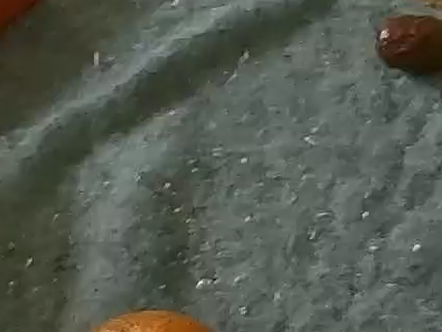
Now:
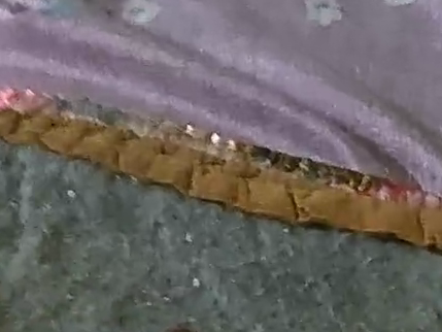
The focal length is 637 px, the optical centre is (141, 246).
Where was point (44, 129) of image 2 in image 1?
out of view
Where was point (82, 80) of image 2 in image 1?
out of view
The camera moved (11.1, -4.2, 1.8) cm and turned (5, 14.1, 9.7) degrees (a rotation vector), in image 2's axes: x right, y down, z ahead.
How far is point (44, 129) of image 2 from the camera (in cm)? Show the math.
In image 1: out of view, so can't triangulate
Depth ≈ 20.4 cm
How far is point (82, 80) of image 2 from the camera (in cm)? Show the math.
In image 1: out of view, so can't triangulate
Depth ≈ 22.1 cm
